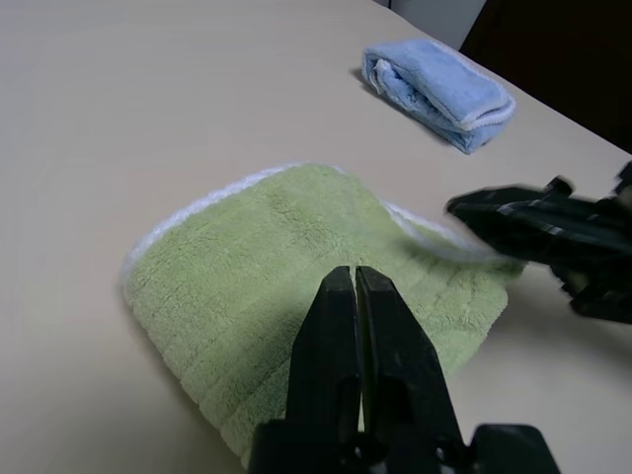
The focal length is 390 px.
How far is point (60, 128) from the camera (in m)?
0.257
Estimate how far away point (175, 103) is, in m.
0.314
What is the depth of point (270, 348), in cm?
14.2
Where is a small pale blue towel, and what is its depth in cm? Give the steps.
Position in the image: (420, 74)
Opposite edges: (376, 44), (500, 130)
Span in pixels = √((500 - 376)² + (130 - 44)²) = 151 px
Physical span ≈ 16.5 cm
Distance from the camera = focal length · physical span / span in pixels = 390 · 16.5 / 151 = 42.6 cm
